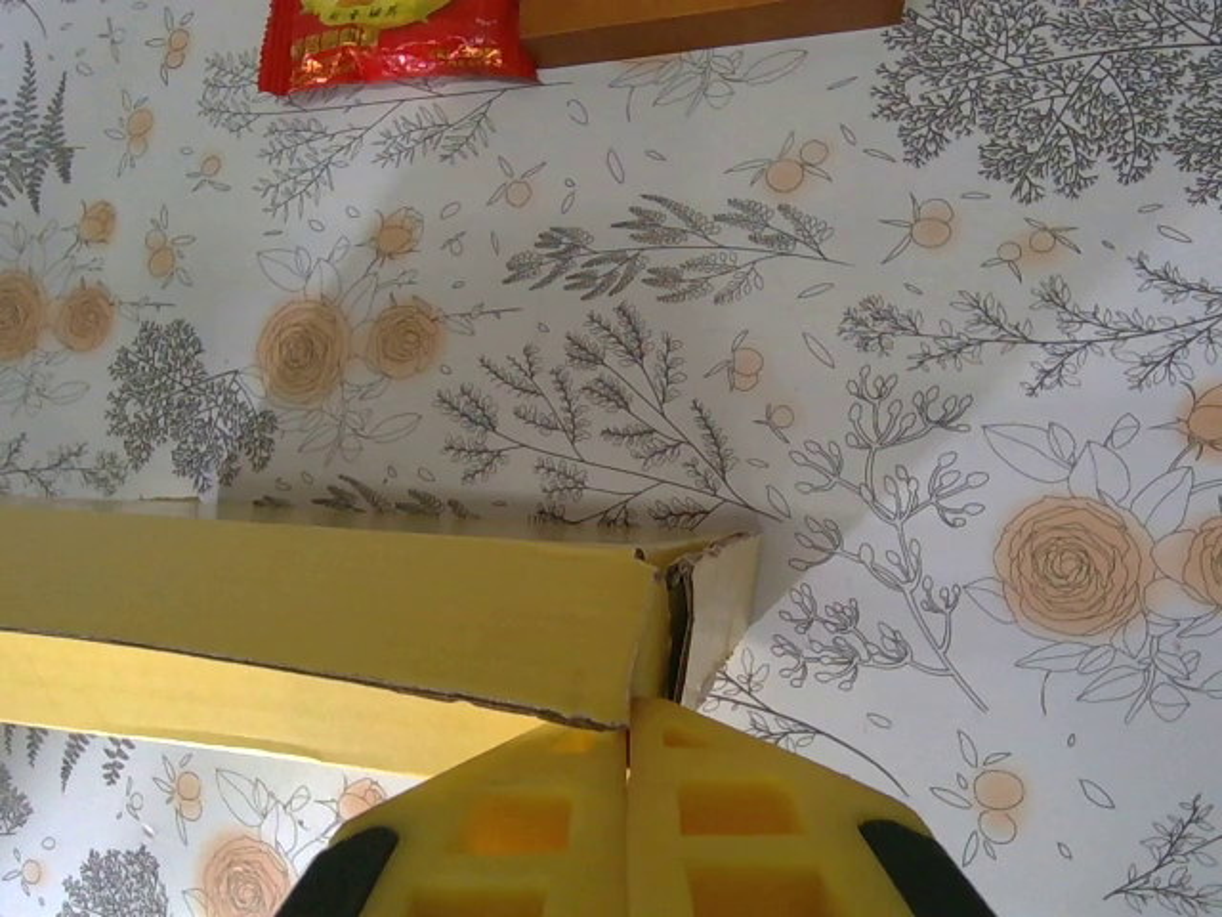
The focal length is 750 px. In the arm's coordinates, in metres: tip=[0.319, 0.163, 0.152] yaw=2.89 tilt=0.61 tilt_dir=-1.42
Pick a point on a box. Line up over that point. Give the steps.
Box: at (566, 33)
Spot straight below the gripper: (742, 627)
Offset right in the picture: about -0.048 m
Offset up in the picture: about 0.189 m
Picture right, in the arm's axes = (cos(yaw), sin(yaw)) = (cos(2.89), sin(2.89)) = (-0.969, 0.249)
Picture up, in the arm's axes = (-sin(yaw), cos(yaw)) = (-0.249, -0.969)
Move = offset right * picture right + offset up * picture up = -0.048 * (-0.969, 0.249) + 0.189 * (-0.249, -0.969) = (-0.001, -0.195) m
Goal = tip + move = (0.319, 0.163) + (-0.001, -0.195) = (0.318, -0.032) m
Distance to move = sqrt((-0.001)^2 + (-0.195)^2) = 0.195 m
Lined up before the move (within 0.02 m)? 0.195 >= 0.02, so no
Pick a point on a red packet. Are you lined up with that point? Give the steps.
Red packet: at (319, 42)
Spot straight below the gripper: (742, 627)
Offset right in the picture: about -0.141 m
Offset up in the picture: about 0.205 m
Picture right, in the arm's axes = (cos(yaw), sin(yaw)) = (cos(2.89), sin(2.89)) = (-0.969, 0.249)
Picture up, in the arm's axes = (-sin(yaw), cos(yaw)) = (-0.249, -0.969)
Move = offset right * picture right + offset up * picture up = -0.141 * (-0.969, 0.249) + 0.205 * (-0.249, -0.969) = (0.086, -0.234) m
Goal = tip + move = (0.319, 0.163) + (0.086, -0.234) = (0.405, -0.071) m
Distance to move = sqrt(0.086^2 + (-0.234)^2) = 0.249 m
Lined up (within 0.02 m)? 0.249 >= 0.02, so no
